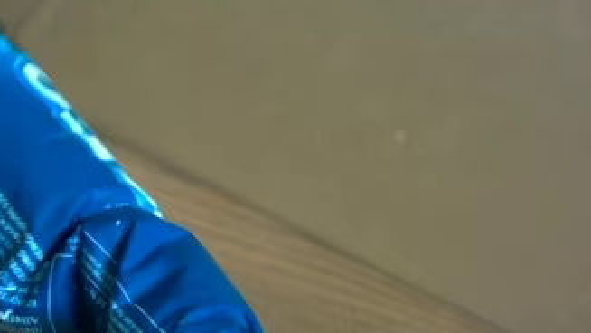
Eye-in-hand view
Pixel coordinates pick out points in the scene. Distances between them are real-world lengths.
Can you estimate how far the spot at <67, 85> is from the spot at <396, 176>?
roughly 202 mm
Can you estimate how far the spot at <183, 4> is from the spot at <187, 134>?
roughly 99 mm
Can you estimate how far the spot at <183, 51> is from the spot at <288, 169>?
roughly 118 mm
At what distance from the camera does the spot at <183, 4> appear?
The spot at <183, 4> sits about 247 mm away.
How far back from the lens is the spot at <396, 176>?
Looks like 373 mm.
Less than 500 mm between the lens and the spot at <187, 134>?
yes
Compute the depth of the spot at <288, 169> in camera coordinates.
Depth: 363 mm.
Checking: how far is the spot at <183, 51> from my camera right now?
It's roughly 271 mm from the lens.
